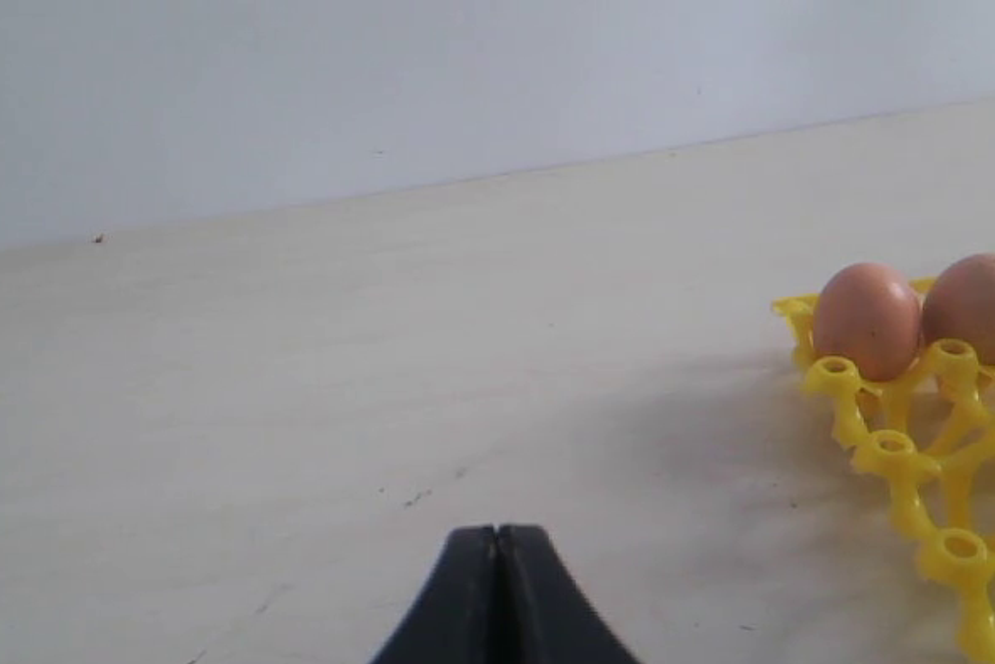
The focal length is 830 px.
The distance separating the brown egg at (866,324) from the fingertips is 10.8 inches.
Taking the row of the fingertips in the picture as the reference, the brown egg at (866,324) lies above it.
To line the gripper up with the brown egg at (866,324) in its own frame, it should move 6.0 inches right and 1.2 inches down.
